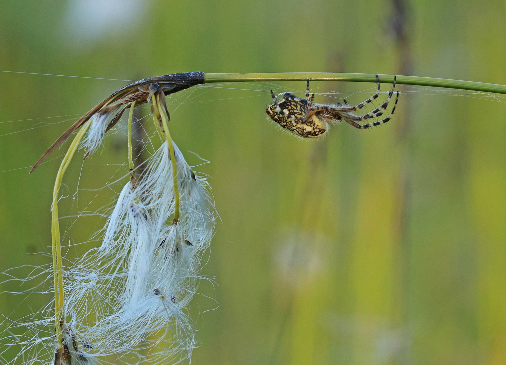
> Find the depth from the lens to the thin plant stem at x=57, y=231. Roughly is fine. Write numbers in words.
fifty-six millimetres
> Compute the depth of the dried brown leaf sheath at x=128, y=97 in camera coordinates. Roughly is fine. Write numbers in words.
sixty-one millimetres
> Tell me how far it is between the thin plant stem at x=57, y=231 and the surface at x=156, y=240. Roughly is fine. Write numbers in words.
sixteen millimetres
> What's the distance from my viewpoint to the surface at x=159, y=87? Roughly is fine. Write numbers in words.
sixty millimetres
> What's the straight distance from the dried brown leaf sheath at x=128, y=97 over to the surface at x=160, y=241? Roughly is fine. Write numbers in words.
twenty-six millimetres
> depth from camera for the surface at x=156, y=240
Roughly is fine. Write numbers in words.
sixty-six millimetres
